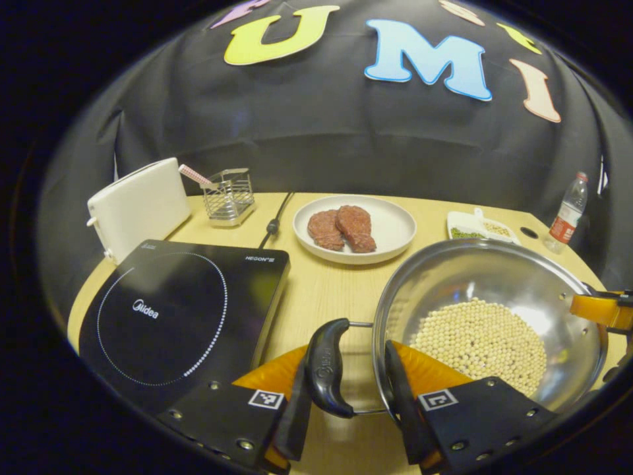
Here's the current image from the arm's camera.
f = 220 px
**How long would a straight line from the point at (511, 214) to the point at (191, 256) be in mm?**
759mm

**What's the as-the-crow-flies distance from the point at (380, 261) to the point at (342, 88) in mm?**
473mm

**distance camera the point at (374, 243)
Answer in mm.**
314mm

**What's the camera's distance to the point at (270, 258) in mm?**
239mm

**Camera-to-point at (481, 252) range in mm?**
190mm

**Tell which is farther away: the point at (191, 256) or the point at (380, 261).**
the point at (380, 261)

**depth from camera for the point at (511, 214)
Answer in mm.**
417mm

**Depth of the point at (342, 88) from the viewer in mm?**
397mm

